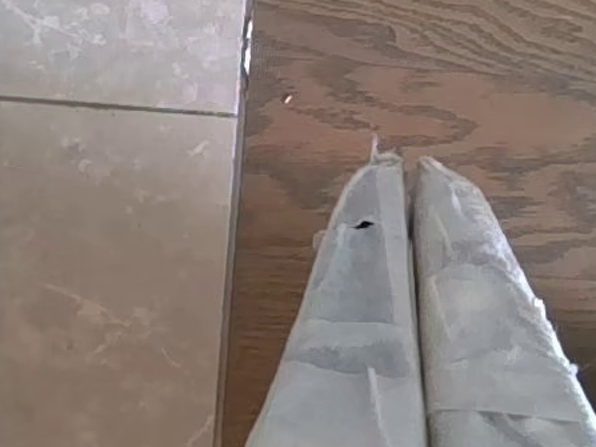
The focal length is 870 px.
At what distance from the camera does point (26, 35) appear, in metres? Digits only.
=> 0.573
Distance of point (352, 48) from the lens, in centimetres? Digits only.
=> 56.7
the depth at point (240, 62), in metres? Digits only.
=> 0.571
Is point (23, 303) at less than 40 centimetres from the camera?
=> No
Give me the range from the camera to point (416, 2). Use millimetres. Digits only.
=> 564
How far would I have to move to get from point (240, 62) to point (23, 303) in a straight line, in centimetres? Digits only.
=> 21.6
